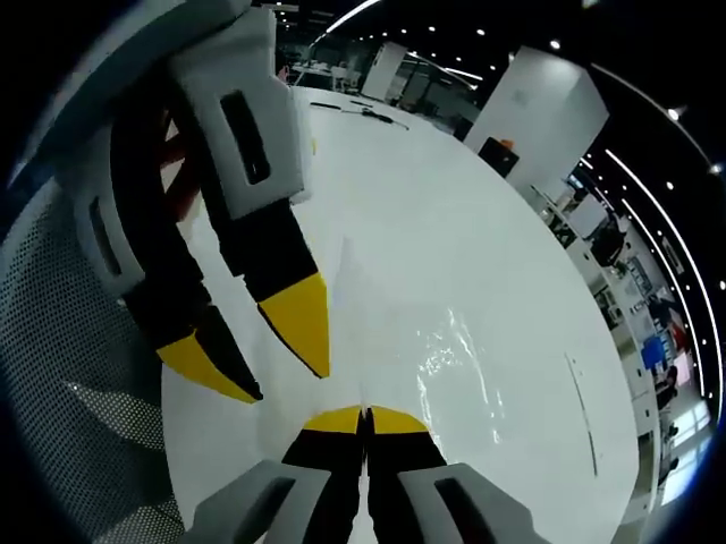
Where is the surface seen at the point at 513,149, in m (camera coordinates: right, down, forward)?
(1.152, -1.061, 1.356)

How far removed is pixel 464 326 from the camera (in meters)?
0.285

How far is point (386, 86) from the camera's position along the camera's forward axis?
2917 mm

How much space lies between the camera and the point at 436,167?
0.648 m

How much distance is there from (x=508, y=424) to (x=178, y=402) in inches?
13.49

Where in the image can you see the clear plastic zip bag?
(448, 351)

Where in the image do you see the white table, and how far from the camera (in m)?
(477, 215), 0.528 m

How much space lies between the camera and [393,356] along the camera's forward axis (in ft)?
0.741

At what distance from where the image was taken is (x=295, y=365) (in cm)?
18.7

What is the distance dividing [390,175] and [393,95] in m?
3.918

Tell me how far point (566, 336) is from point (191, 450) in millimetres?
658

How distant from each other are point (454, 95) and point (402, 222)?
3796 mm

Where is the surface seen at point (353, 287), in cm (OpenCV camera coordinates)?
(-1.1, 0.1, 25.8)

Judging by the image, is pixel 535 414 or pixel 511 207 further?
pixel 511 207

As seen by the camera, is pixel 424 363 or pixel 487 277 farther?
pixel 487 277

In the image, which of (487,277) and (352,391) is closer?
(352,391)

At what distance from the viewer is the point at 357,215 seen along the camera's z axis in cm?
33.9

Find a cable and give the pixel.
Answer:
(382, 118)

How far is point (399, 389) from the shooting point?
0.207 metres

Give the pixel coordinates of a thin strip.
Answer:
(577, 389)

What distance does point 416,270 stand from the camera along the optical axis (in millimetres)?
314
